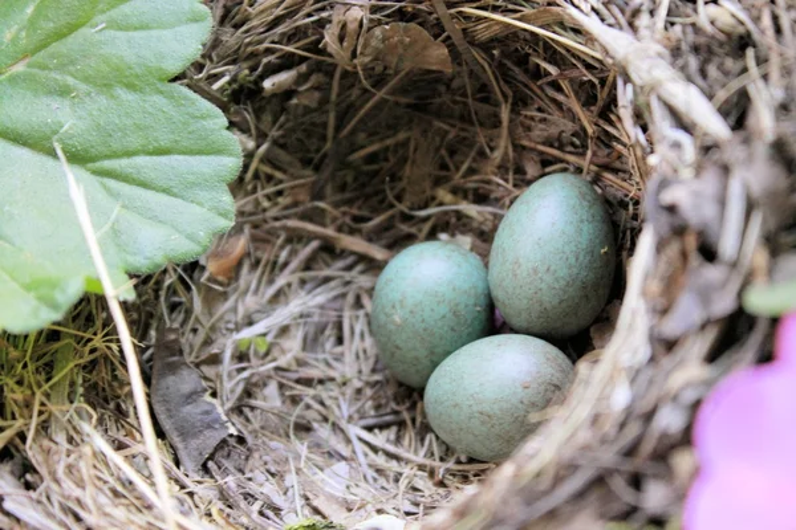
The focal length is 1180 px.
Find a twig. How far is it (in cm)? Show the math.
Position in the image: (336, 239)
Edge pixels: (269, 224), (392, 256)
Size in pixels = sqrt((392 - 269)^2 + (256 - 224)^2) = 127 px
Real size: about 2.6 cm
Distance = focal length * real size / size in pixels = 1180 * 2.6 / 127 = 24.2 cm
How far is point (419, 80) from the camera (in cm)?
23.1
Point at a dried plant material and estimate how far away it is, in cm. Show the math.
Position in the image: (657, 76)
Edge pixels: (568, 7), (731, 137)
Size in pixels = sqrt((731 - 568)^2 + (137 - 7)^2) = 208 px
Real size: about 3.1 cm
Distance = focal length * real size / size in pixels = 1180 * 3.1 / 208 = 17.6 cm
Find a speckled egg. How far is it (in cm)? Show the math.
Position in the image: (553, 259)
Edge pixels: (539, 335), (569, 174)
Size in pixels = sqrt((569 - 539)^2 + (335 - 174)^2) = 164 px
Real size: about 2.8 cm
Distance = focal length * real size / size in pixels = 1180 * 2.8 / 164 = 20.1 cm
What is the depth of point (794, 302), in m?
0.15
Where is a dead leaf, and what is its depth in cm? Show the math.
Position in the image: (185, 404)
Edge pixels: (159, 329), (198, 473)
Size in pixels = sqrt((198 - 159)^2 + (473 - 329)^2) = 149 px
Real size: about 2.6 cm
Distance = focal length * real size / size in pixels = 1180 * 2.6 / 149 = 20.6 cm
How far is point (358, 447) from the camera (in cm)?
21.9
